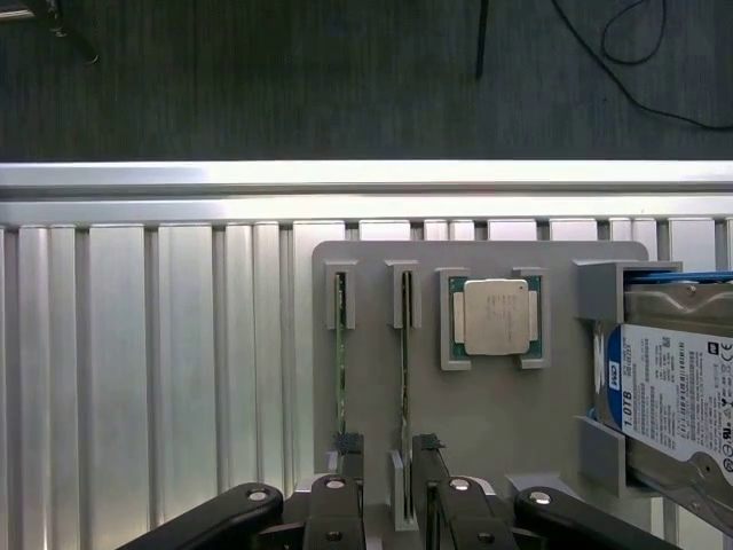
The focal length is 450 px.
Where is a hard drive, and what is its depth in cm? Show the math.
Pixel: (662, 363)
Edge pixels: (663, 282), (663, 494)
Apparent size = 494 - 282 = 212 px
Real size ~ 10.1 cm
Distance from the camera = focal length * real size / apparent size = 450 * 10.1 / 212 = 21.4 cm
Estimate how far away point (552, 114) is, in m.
1.155
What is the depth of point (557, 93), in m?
1.158
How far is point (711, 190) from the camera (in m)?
0.293
